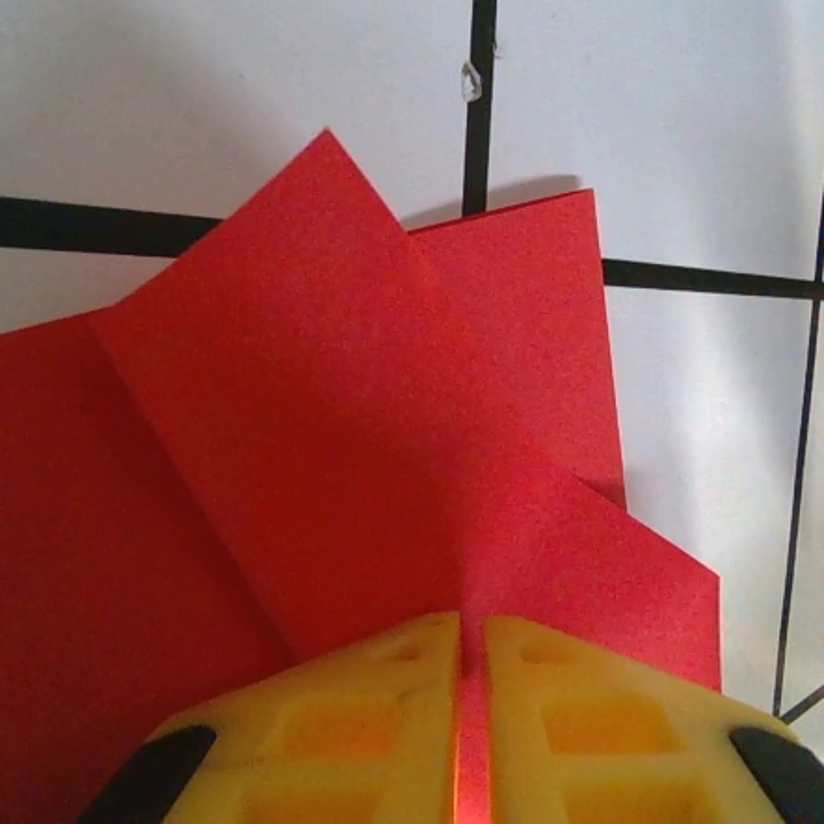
1. For alignment with the red sheet seen at (80, 577), would you move the gripper left or right?
Options: right | left
left
2. What vertical jog, in the tool frame, puts the fingertips in line with the red sheet seen at (80, 577)?
Options: 0.028 metres down | 0.028 metres up
0.028 metres up
